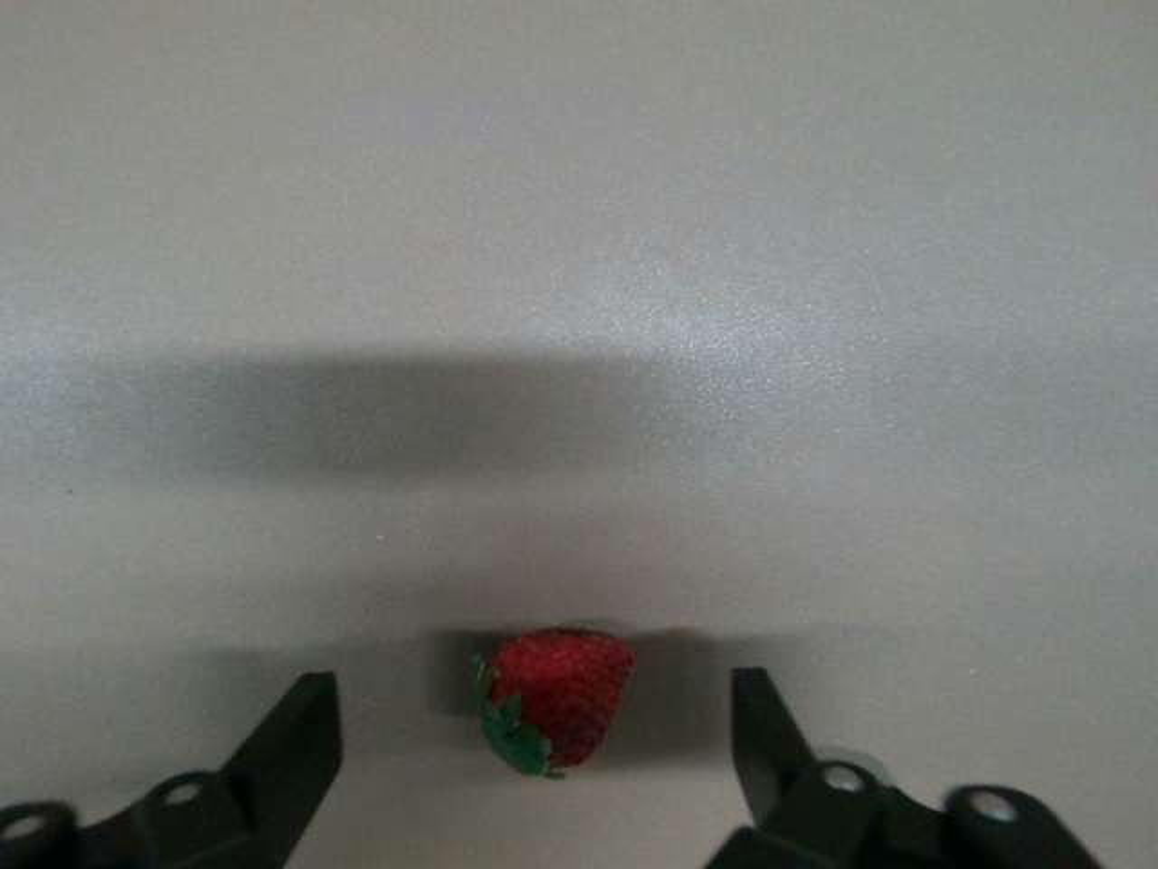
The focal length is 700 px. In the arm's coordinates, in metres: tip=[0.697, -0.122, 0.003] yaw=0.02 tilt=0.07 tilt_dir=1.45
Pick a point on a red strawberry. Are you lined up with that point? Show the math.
Red strawberry: pixel (549, 692)
Spot straight below the gripper: (537, 692)
Error right in the picture ≈ 0.003 m
Error up in the picture ≈ 0.004 m
Picture right, in the arm's axes = (cos(yaw), sin(yaw)) = (cos(0.02), sin(0.02)) = (1.000, 0.020)
Picture up, in the arm's axes = (-sin(yaw), cos(yaw)) = (-0.020, 1.000)
Move = error right · picture right + error up · picture up = 0.003 · (1.000, 0.020) + 0.004 · (-0.020, 1.000) = (0.003, 0.004) m
New position = tip + move = (0.697, -0.122) + (0.003, 0.004) = (0.700, -0.118) m
Distance to move = √(0.003² + 0.004²) = 0.005 m
Lined up (within 0.02 m)? 0.005 < 0.02, so yes
